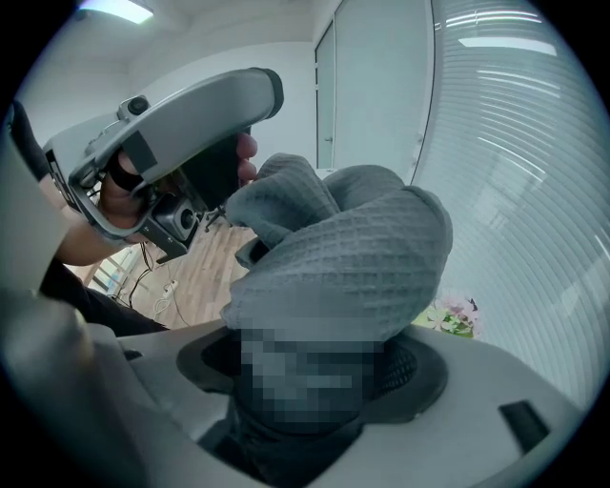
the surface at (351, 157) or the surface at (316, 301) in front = the surface at (316, 301)
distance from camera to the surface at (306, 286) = 64 mm
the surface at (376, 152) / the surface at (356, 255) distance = 896 mm
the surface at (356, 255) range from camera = 63 mm
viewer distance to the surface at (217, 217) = 2069 mm
